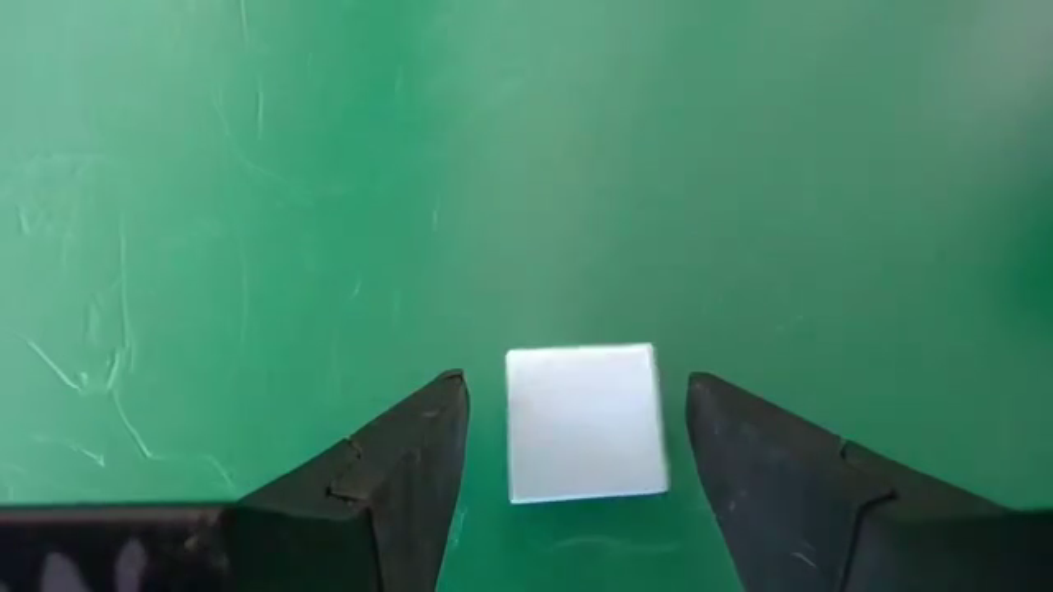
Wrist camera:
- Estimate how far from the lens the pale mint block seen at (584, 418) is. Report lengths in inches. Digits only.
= 4.2
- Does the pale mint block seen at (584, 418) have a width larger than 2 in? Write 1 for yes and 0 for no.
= 0
